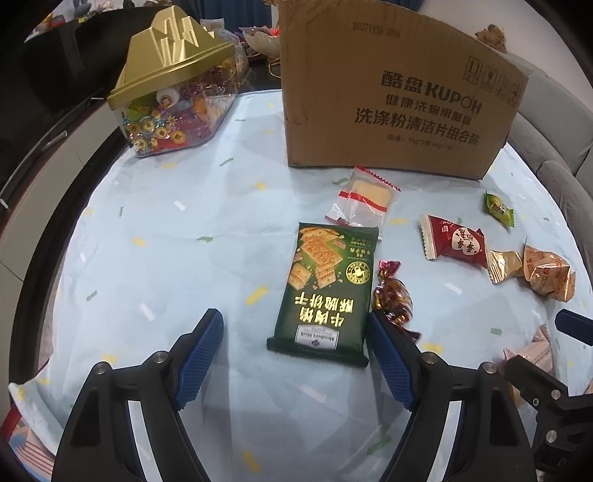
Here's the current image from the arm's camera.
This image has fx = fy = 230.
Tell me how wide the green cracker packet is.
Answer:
4.5 cm
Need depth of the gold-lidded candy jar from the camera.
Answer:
17.0 cm
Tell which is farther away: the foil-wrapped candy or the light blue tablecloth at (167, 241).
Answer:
the light blue tablecloth
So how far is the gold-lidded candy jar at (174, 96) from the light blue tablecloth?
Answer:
15.5 cm
